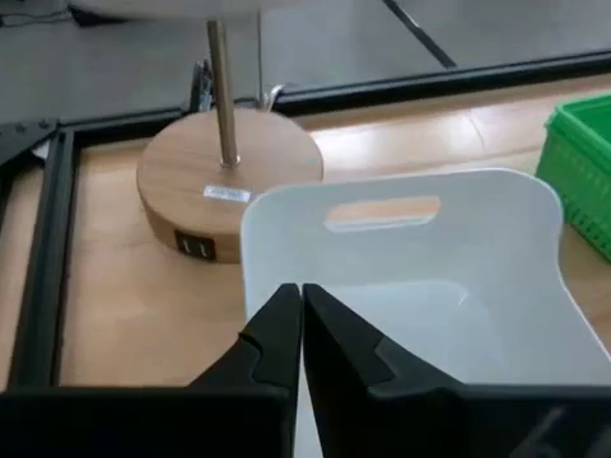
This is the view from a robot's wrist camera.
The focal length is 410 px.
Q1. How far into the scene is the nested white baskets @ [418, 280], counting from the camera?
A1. 0.27 metres.

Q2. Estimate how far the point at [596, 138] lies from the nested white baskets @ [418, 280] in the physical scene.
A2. 0.15 metres.

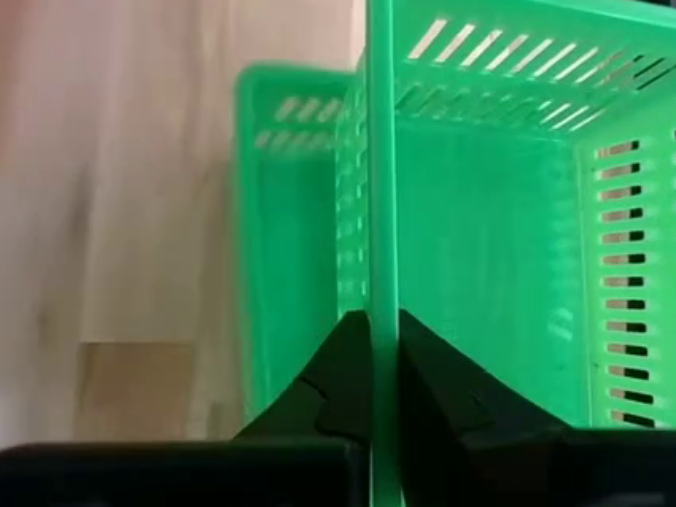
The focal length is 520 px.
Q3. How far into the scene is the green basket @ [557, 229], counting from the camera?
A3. 0.18 metres.

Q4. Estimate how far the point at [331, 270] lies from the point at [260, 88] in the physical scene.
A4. 0.07 metres.

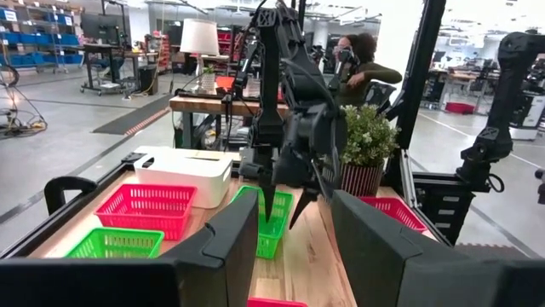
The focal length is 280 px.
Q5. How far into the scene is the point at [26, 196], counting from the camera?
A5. 2.13 metres.

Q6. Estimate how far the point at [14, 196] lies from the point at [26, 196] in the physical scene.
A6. 0.08 metres.

